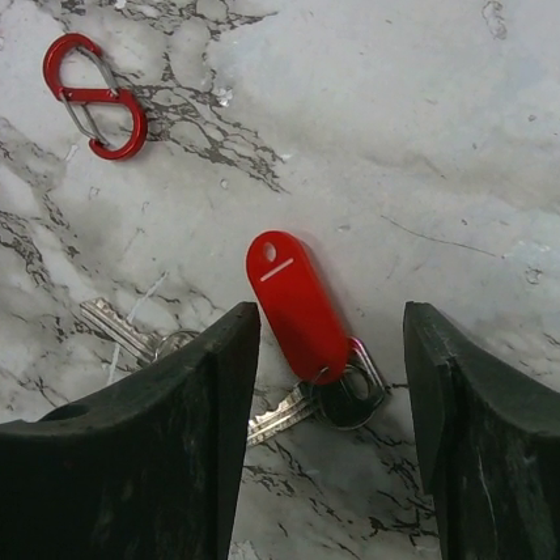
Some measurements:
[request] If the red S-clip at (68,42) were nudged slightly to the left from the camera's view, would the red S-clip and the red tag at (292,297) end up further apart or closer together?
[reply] further apart
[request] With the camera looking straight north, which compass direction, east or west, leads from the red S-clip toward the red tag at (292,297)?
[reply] east
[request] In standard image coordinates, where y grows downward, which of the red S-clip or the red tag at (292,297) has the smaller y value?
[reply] the red S-clip
